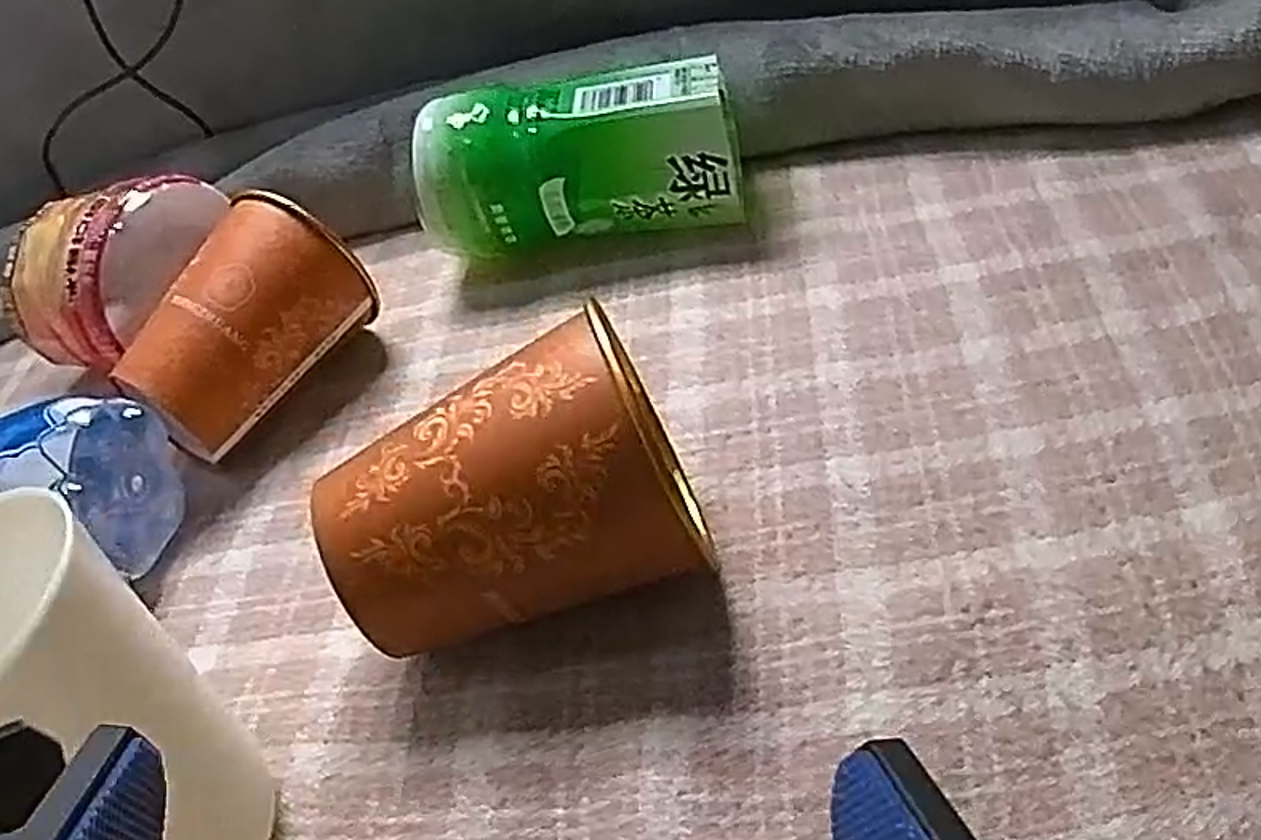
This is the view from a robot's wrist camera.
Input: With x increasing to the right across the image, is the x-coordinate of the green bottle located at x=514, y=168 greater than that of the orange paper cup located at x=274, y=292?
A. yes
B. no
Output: A
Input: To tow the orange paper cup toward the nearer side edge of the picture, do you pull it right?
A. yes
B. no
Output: B
